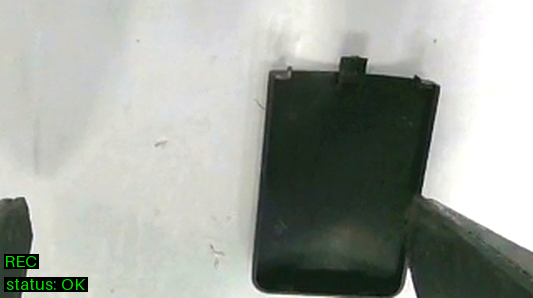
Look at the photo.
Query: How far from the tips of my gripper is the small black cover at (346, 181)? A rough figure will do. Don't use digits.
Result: Thirty-three millimetres.
